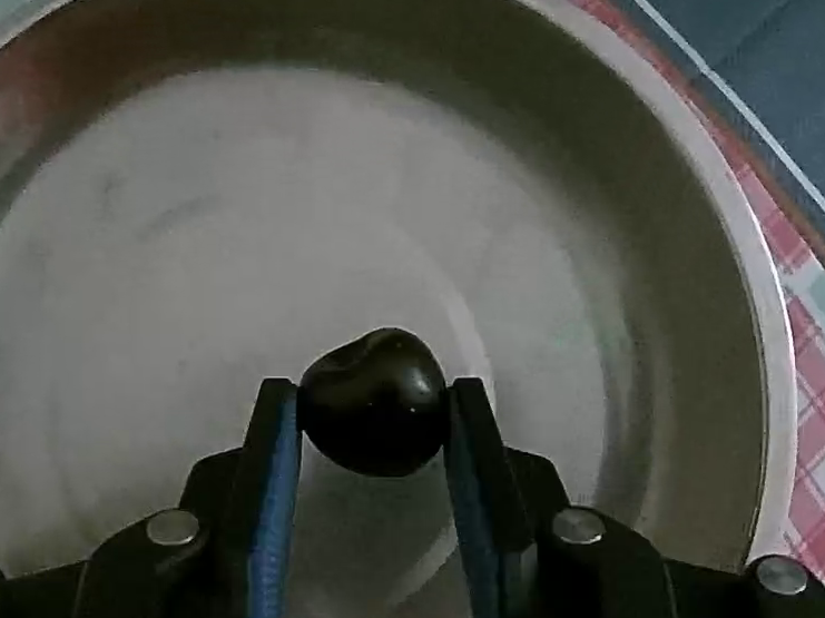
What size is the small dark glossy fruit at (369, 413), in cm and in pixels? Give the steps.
True size ≈ 2.5 cm
Edges: (312, 442), (443, 376)
Size in pixels = sqrt((443 - 312)^2 + (442 - 376)^2) = 147 px
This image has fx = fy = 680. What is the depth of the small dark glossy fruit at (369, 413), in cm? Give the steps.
Distance from the camera = focal length * true size / size in pixels = 680 * 2.5 / 147 = 11.6 cm
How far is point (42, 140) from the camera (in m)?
0.170
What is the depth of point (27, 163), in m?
0.170
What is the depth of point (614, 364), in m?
0.146
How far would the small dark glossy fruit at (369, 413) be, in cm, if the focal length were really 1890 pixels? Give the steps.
Distance from the camera = focal length * true size / size in pixels = 1890 * 2.5 / 147 = 32.1 cm
